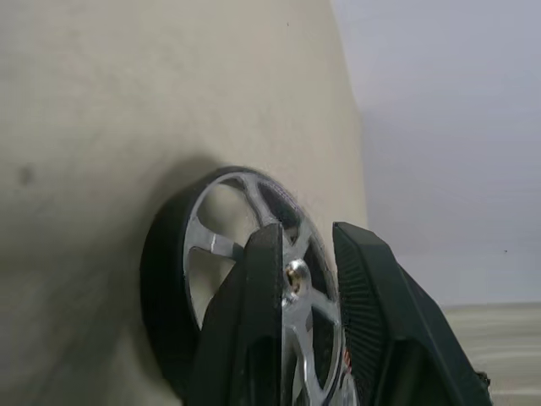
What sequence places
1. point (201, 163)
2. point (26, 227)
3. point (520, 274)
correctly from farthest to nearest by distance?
1. point (520, 274)
2. point (201, 163)
3. point (26, 227)

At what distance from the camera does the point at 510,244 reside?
84.1 centimetres

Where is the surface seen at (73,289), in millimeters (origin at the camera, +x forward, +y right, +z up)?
(69, -42, -18)

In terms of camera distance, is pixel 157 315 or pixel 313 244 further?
pixel 313 244

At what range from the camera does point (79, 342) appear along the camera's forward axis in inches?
2.72

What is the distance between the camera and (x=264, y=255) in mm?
78

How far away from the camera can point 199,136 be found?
0.401ft

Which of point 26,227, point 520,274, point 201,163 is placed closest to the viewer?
point 26,227

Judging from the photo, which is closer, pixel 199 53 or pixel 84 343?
pixel 84 343

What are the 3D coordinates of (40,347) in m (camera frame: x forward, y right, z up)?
(0.062, -0.044, -0.027)

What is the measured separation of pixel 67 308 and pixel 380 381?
64 millimetres

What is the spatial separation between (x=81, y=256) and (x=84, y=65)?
0.046m

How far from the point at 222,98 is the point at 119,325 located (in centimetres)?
10.2

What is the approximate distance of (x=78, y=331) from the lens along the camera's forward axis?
6.9 centimetres

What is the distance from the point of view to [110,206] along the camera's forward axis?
8.1 centimetres

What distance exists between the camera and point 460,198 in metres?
0.822

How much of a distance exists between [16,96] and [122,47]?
0.037 metres

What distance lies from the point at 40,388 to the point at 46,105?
5.7cm

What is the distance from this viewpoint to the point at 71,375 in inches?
2.61

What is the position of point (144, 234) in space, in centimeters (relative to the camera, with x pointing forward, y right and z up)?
(8.9, -3.4, -0.8)

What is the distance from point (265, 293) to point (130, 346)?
3.9 cm

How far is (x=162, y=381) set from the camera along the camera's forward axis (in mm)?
85

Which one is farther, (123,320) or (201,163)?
(201,163)
